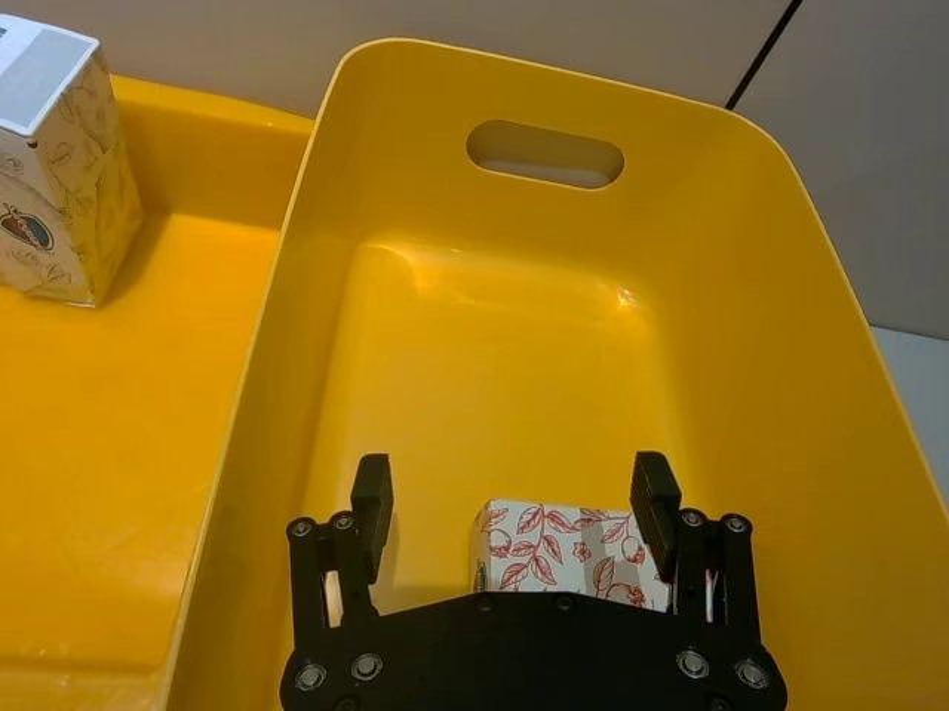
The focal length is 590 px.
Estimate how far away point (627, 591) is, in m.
0.22
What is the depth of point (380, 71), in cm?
24.9
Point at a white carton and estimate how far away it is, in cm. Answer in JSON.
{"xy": [70, 208], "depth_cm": 22.5}
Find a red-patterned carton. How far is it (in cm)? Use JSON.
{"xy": [528, 547], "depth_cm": 22.7}
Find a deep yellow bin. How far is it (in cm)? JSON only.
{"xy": [501, 332], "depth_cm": 31.9}
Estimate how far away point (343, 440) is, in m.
0.27
